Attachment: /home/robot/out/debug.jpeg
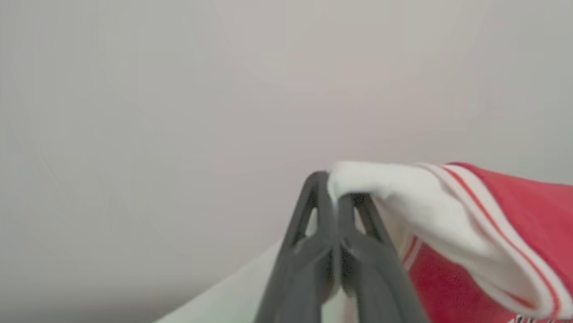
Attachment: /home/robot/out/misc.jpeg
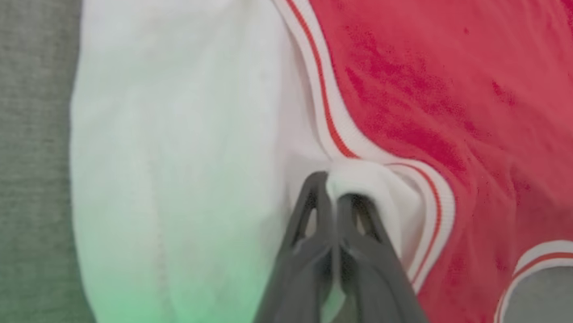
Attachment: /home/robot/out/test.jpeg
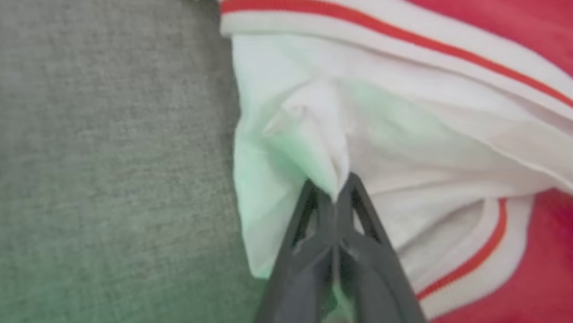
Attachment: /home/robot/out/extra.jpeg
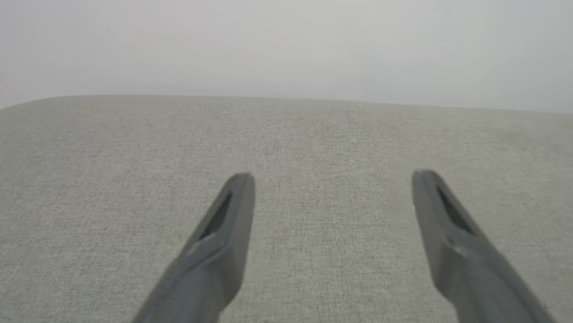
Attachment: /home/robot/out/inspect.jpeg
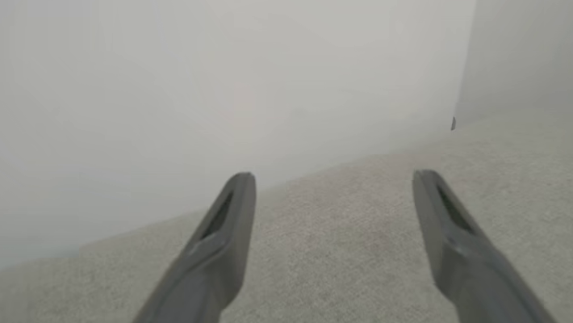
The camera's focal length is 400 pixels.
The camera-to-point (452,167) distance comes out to 36.0 cm.
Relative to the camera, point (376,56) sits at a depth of 51.5 cm.
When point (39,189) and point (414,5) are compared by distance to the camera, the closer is point (39,189).
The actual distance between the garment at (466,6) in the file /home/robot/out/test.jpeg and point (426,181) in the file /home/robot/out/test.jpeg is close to 6.3 cm.
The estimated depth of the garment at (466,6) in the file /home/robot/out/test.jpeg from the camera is 12.2 cm.
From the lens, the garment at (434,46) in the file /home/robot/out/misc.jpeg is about 16.6 cm away.
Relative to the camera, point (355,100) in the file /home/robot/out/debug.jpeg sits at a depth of 35.7 cm.
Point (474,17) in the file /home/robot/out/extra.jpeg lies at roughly 57.0 cm from the camera.
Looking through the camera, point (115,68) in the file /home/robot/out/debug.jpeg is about 29.7 cm away.
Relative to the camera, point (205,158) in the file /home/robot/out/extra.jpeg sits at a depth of 36.1 cm.
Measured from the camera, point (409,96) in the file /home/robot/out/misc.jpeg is 15.3 cm away.
